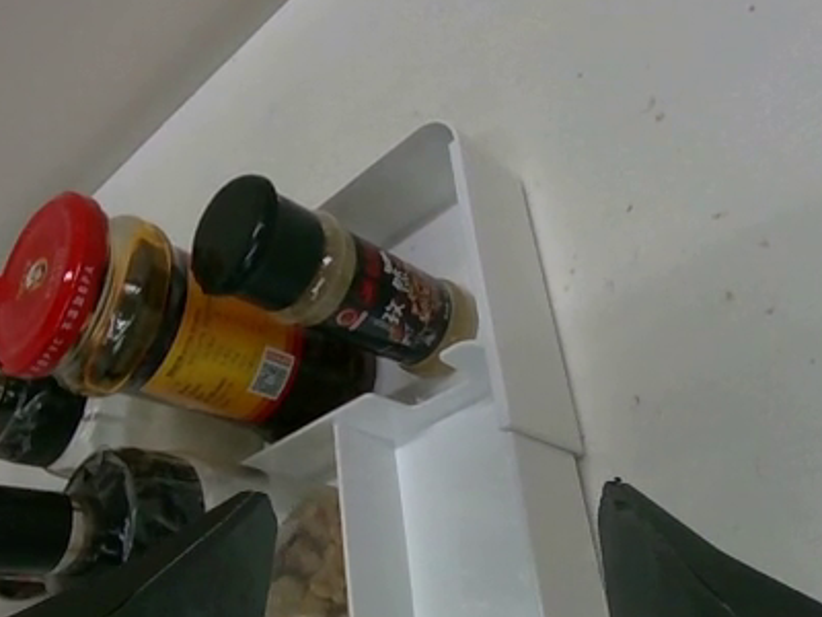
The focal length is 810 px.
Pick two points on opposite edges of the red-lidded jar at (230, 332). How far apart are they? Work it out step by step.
Real span ≈ 14.4 cm
Endpoints: (0, 273), (374, 369)
Span in the image = √((374 − 0)² + (369 − 273)²) = 386 px
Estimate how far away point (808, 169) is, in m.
0.251
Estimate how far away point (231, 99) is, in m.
0.517
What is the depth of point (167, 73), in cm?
57.2
